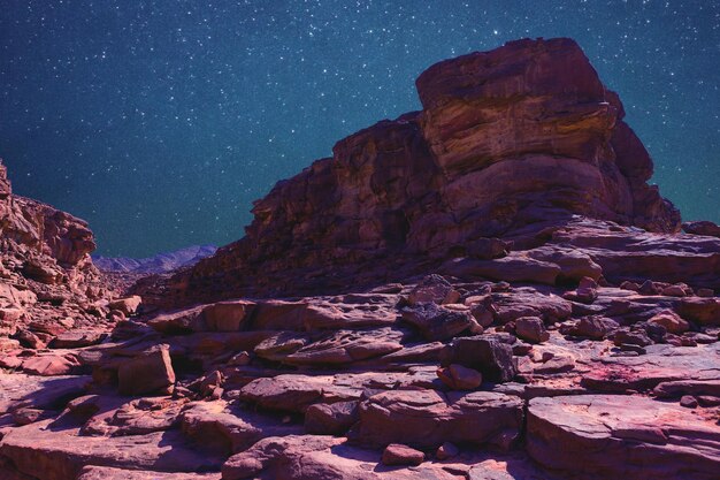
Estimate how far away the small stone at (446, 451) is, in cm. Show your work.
Edges: (435, 451), (459, 451)
Actual span ~ 30.7 cm
Span in the image = 459 - 435 = 24 px
Focal length ~ 420 px
Distance from the camera = focal length * actual span / span in the image = 420 * 30.7 / 24 = 537.2 cm
